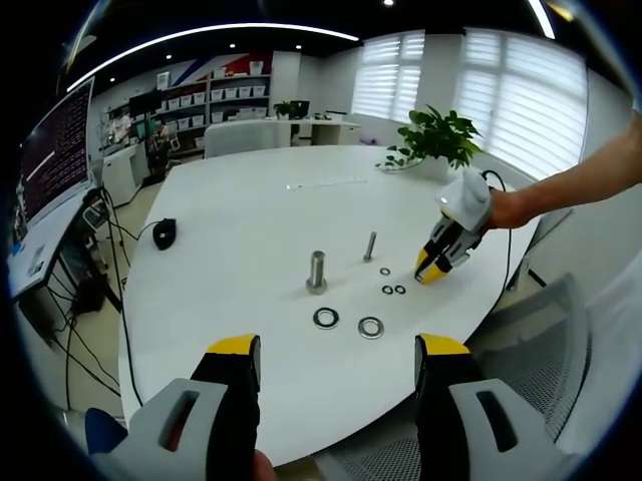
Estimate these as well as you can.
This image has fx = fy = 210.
Q1. Between the spot at pixel x=418, y=323 and the spot at pixel x=250, y=342, which is further from where the shot was taken?
A1. the spot at pixel x=418, y=323

Q2. depth of the spot at pixel x=343, y=357
Report lengths in m. Round it.
A2. 0.24 metres

Q3. depth from camera for the spot at pixel x=347, y=402
Report lengths in m. Round it.
A3. 0.19 metres

Q4. Checking: how far is the spot at pixel x=240, y=289 from my camera right now, in m? Round it.
A4. 0.31 metres

Q5. From where this photo was taken, how far away is the spot at pixel x=193, y=235, in m? Round it.
A5. 0.40 metres

Q6. What is the depth value of the spot at pixel x=468, y=97, in m? Round it.
A6. 1.72 metres

Q7. need distance the spot at pixel x=250, y=342 to the spot at pixel x=193, y=235
Report lengths in m. Round it.
A7. 0.41 metres

